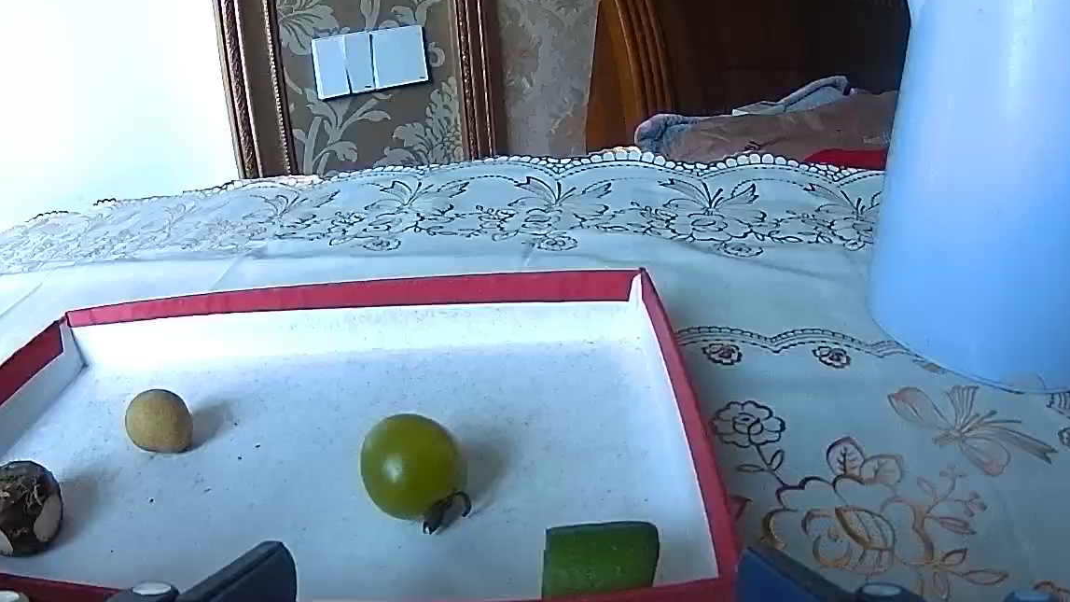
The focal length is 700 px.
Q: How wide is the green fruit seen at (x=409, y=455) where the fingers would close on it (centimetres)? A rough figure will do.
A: 3 cm
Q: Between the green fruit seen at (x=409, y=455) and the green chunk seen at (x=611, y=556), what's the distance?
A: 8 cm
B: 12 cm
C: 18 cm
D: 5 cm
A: A
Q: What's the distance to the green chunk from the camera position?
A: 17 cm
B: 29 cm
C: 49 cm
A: A
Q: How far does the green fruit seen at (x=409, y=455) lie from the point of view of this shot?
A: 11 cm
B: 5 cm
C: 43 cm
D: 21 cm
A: D
